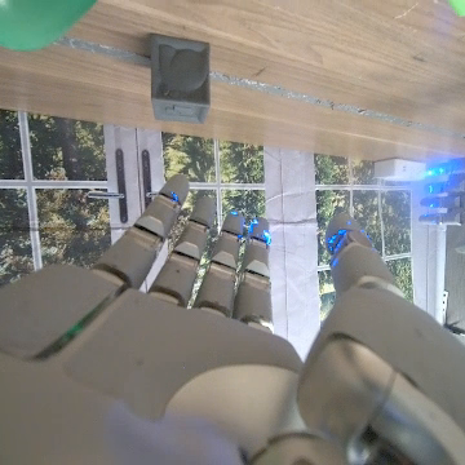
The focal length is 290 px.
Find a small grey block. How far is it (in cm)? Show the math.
Pixel: (180, 74)
Endpoints: (151, 79), (209, 79)
Span in the image = 209 − 151 = 58 px
Real span ≈ 5.2 cm
Depth = focal length × real span / span in the image = 290 × 5.2 / 58 = 26.0 cm
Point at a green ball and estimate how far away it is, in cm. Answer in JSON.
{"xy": [16, 20], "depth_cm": 13.7}
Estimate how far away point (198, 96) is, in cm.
27.1
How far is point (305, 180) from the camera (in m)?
0.724
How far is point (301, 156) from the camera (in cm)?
71.5
